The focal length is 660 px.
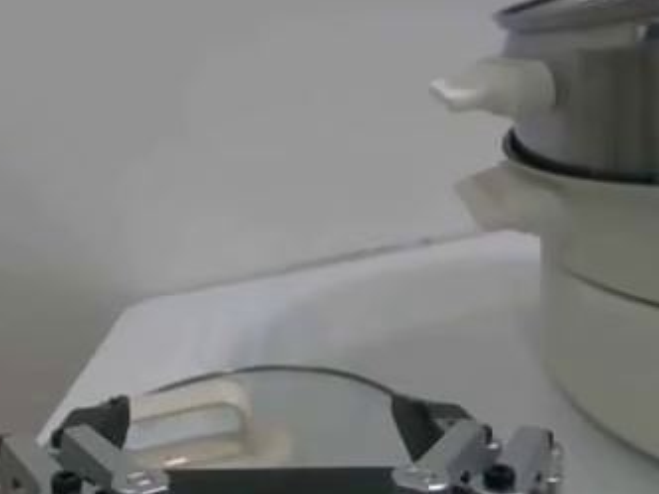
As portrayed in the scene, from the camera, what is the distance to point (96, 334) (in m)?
0.736

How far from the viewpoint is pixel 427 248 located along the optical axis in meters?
0.690

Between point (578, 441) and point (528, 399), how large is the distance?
0.052 metres

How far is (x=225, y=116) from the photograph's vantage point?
66.1 cm

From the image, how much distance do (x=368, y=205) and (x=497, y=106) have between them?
379mm

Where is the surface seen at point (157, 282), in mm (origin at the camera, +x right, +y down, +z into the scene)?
(-194, 40, 717)

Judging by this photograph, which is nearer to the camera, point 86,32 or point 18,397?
point 86,32

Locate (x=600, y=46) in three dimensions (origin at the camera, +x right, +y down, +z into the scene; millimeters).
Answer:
(104, -78, 276)

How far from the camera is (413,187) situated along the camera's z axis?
687 mm

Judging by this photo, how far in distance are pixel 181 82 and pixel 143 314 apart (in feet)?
0.797

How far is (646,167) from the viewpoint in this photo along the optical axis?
27.4cm

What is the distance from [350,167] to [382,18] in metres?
0.144

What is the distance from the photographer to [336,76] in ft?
2.137

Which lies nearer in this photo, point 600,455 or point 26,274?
point 600,455

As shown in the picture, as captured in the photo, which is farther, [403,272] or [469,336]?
[403,272]

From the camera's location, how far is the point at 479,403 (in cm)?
40.9

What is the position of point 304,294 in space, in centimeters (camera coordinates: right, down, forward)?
(-2.6, 4.6, 63.8)

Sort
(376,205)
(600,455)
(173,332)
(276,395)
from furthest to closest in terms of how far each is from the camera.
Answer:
(376,205) → (173,332) → (276,395) → (600,455)

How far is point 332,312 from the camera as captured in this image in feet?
1.916

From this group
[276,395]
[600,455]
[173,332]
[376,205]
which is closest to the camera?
[600,455]

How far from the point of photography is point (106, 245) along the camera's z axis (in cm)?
70.2

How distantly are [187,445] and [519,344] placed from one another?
0.241 meters
